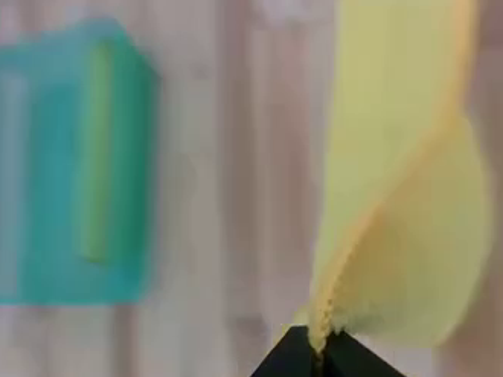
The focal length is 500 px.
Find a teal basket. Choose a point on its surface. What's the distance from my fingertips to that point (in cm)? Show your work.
Where the fingertips would meet: pixel (310, 348), depth ~ 11.0 cm
Teal basket: pixel (58, 89), depth ~ 53.4 cm
Ahead = object depth - fingertip depth = 53.4 - 11.0 = 42.4 cm
Right of the fingertips ~ -23.5 cm
Down from the fingertips ~ -20.7 cm
Distance = sqrt(ahead**2 + right**2 + down**2) = sqrt(42.4**2 + (-23.5)**2 + (-20.7)**2) = 52.7 cm
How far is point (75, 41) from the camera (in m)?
0.48
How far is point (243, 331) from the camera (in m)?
0.42
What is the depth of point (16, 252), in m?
0.53
